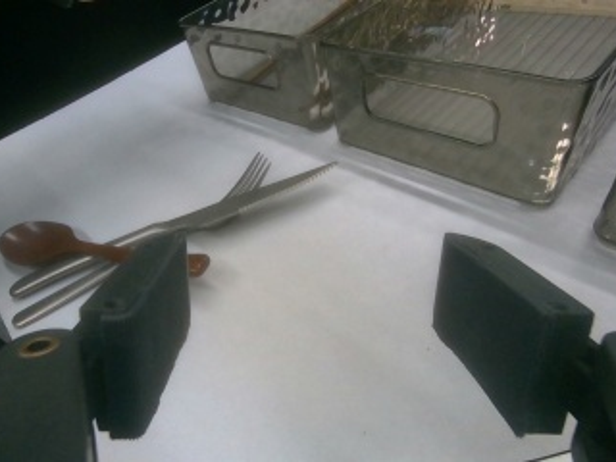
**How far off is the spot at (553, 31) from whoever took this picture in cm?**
roughly 37.5 cm

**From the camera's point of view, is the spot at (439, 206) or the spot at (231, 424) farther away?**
the spot at (439, 206)

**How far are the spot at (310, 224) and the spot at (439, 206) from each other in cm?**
roughly 7.8 cm

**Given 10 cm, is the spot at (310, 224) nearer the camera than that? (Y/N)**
N

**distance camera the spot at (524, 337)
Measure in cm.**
roughly 7.3 cm

